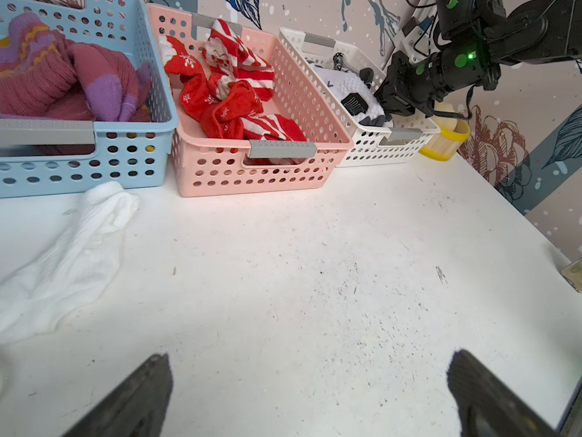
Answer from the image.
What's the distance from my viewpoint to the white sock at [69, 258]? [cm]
23.4 cm
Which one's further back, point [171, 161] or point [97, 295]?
point [171, 161]
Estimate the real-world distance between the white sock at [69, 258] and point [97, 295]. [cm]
3.3 cm
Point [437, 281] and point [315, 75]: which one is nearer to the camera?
point [437, 281]
